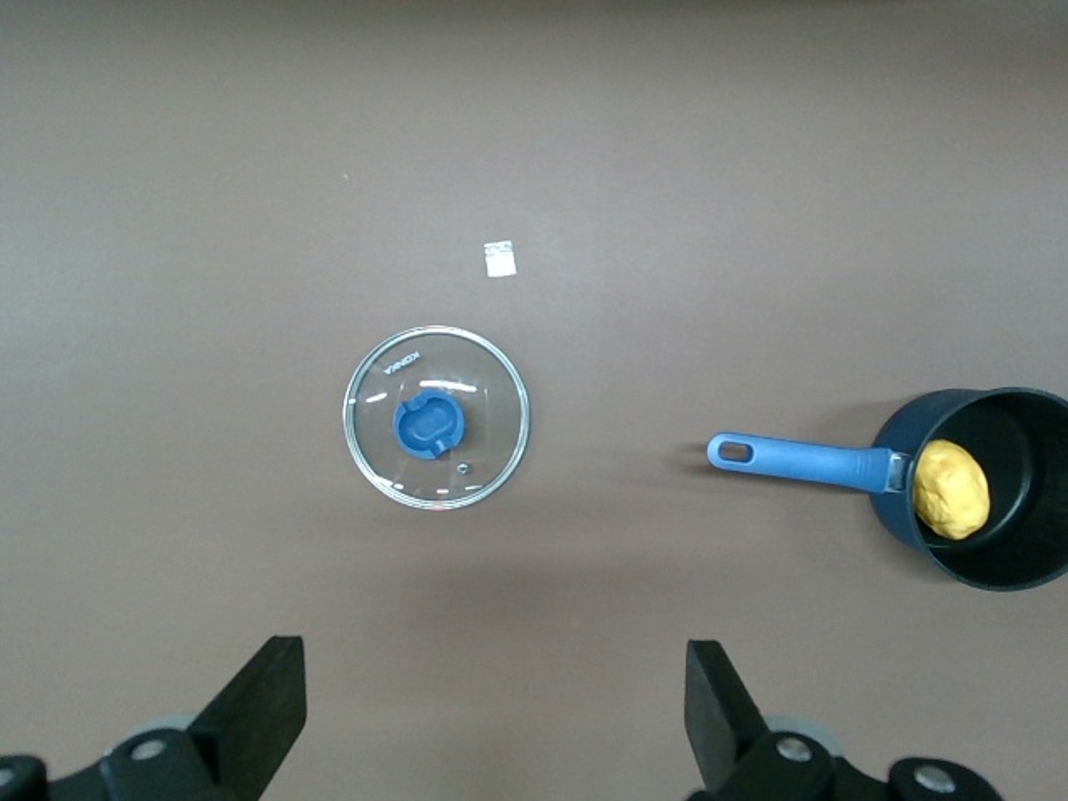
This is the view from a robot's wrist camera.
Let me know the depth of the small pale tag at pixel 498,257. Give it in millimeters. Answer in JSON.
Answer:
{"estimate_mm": 590}
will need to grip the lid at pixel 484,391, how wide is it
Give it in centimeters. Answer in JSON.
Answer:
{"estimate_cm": 17.3}
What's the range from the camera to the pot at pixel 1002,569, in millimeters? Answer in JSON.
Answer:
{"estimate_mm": 560}
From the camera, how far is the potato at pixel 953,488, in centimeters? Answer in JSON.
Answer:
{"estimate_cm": 55.0}
